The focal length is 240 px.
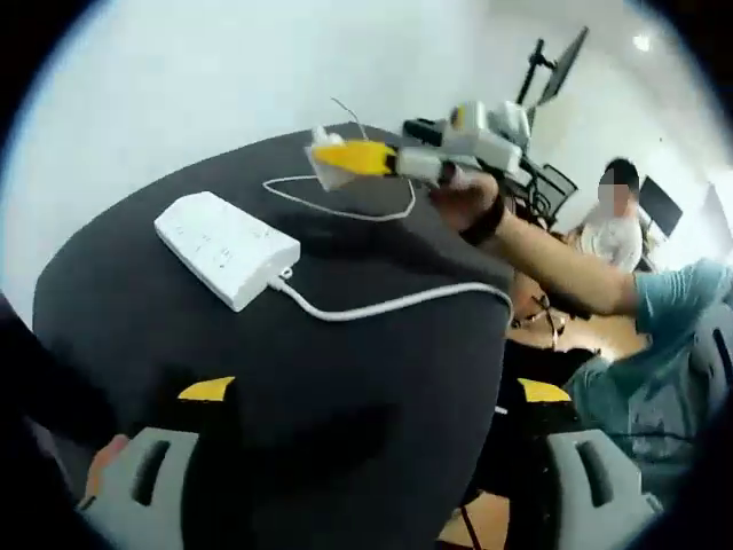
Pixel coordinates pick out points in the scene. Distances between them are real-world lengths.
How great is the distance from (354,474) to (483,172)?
0.877 ft

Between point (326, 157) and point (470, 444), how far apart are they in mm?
269

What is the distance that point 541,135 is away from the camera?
1612mm

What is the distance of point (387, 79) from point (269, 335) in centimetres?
115.3

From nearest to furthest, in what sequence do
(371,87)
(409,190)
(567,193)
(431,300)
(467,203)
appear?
(467,203)
(431,300)
(409,190)
(371,87)
(567,193)

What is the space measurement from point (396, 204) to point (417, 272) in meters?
0.167

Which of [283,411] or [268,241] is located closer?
[283,411]

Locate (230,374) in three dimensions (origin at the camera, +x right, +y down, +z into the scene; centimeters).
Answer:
(-11.7, 8.1, 16.7)

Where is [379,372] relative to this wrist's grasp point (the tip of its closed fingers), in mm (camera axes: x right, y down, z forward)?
(10, 33, 77)

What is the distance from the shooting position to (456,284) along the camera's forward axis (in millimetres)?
303

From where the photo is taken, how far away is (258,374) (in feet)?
0.572

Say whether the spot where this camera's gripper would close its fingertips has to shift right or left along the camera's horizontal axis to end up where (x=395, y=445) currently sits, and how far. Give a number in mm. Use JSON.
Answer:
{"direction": "right", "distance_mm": 22}

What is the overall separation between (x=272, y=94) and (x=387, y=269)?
58.7cm

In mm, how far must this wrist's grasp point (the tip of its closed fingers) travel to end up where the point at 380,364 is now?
88

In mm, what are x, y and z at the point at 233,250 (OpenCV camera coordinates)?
(-140, -27, 217)

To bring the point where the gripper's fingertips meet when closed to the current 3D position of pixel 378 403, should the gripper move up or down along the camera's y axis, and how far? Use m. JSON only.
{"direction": "down", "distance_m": 0.054}

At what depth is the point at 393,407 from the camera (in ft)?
0.594

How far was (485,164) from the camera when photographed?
182mm

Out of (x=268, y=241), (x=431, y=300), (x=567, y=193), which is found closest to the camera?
(x=268, y=241)

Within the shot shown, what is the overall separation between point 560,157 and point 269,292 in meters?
2.684

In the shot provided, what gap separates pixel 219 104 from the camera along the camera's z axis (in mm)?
369

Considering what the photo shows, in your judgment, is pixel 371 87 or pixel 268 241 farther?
pixel 371 87

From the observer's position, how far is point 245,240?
0.760 ft

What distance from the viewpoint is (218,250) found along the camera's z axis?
0.699ft

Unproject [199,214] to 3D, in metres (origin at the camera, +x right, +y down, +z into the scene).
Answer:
(-0.216, -0.078, 0.244)

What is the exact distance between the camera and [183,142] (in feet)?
1.156

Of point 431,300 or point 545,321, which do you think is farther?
point 545,321
